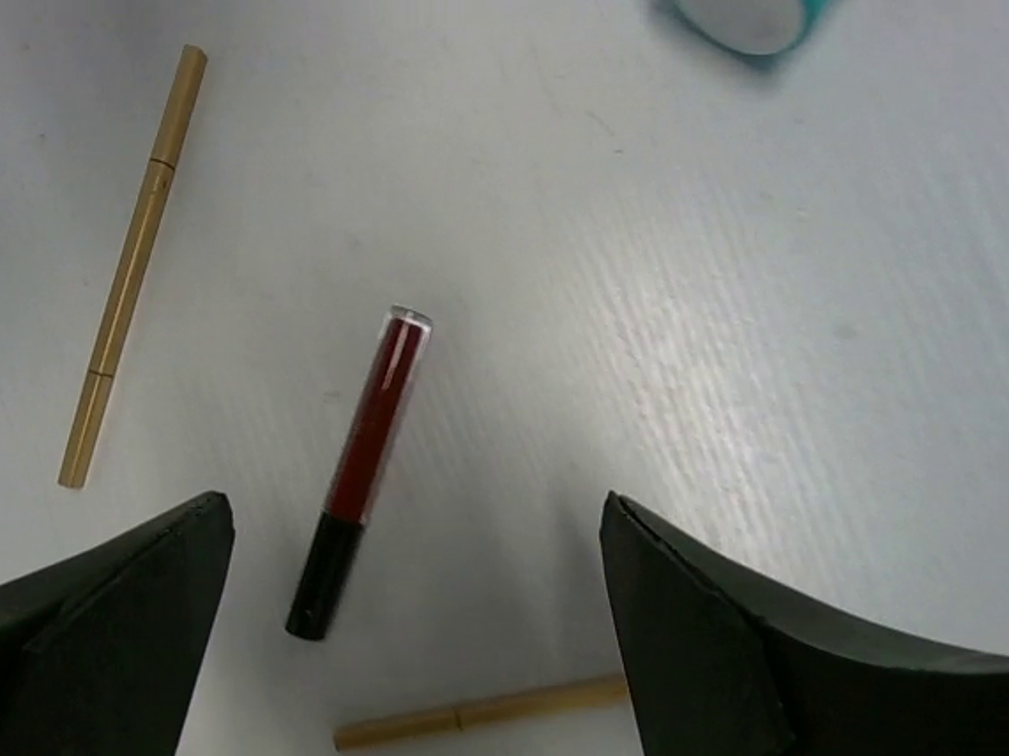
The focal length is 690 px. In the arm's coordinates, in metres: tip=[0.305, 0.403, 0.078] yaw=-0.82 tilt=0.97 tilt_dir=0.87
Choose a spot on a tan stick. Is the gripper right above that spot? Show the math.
Tan stick: pixel (189, 71)
Going straight down, the gripper lands at: (457, 503)
Gap right in the image: about -0.090 m
Gap up in the image: about 0.141 m
Image right, in the arm's axes = (cos(yaw), sin(yaw)) = (cos(-0.82), sin(-0.82)) = (0.682, -0.731)
Image up, in the arm's axes = (-sin(yaw), cos(yaw)) = (0.731, 0.682)
Move = gap right * image right + gap up * image up = -0.090 * (0.682, -0.731) + 0.141 * (0.731, 0.682) = (0.042, 0.162) m
New position = tip + move = (0.305, 0.403) + (0.042, 0.162) = (0.347, 0.565) m
Length of the move = sqrt(0.042^2 + 0.162^2) = 0.167 m
Lined up (within 0.02 m)? 0.167 >= 0.02, so no
